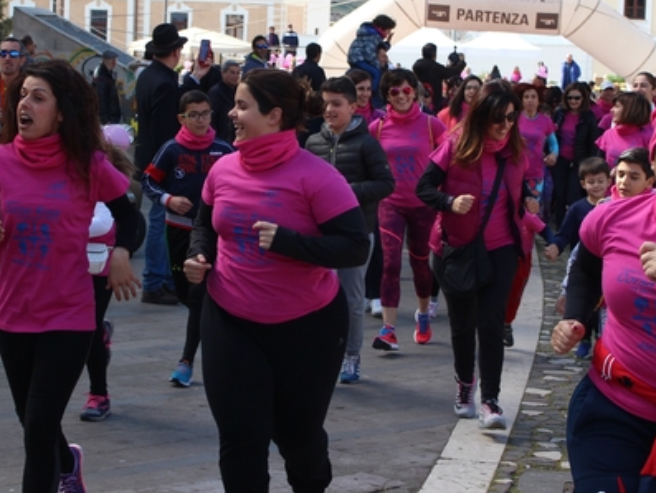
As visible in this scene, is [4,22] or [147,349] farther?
[4,22]

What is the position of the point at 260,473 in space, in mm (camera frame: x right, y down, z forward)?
(-229, 767, 4996)

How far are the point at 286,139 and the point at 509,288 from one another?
286 centimetres

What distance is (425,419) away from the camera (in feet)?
25.4

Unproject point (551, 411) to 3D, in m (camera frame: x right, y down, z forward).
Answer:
(1.22, 0.90, 8.14)

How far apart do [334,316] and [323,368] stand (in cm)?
20

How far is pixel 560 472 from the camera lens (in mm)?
6832

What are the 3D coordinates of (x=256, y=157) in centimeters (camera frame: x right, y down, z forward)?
(-25, -32, 522)

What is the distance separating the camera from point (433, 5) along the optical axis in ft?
98.9

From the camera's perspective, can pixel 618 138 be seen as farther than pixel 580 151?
No

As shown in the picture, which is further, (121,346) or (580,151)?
(580,151)

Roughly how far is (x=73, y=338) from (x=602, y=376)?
1.93m

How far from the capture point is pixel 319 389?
16.9 ft

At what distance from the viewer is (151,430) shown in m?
7.18

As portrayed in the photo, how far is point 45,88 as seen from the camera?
520 cm

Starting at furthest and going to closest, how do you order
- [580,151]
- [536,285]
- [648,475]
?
[580,151], [536,285], [648,475]

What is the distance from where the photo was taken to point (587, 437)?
407cm

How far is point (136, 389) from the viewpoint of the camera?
811 cm

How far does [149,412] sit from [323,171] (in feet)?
9.01

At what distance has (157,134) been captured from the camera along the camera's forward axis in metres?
10.5

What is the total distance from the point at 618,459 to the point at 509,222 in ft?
12.7

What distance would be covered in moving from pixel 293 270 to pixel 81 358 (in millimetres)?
808

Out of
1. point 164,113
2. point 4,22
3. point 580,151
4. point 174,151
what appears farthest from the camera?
point 4,22
